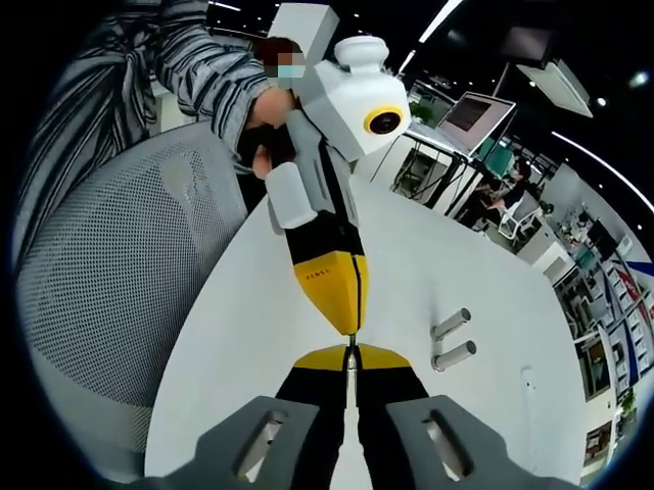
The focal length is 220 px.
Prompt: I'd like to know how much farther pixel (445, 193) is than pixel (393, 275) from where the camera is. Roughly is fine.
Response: Approximately 60 in

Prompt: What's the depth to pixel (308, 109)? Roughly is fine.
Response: Approximately 4 in

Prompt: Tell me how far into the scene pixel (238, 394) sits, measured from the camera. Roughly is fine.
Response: Approximately 6 in

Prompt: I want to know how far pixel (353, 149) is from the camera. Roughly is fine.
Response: Approximately 6 in

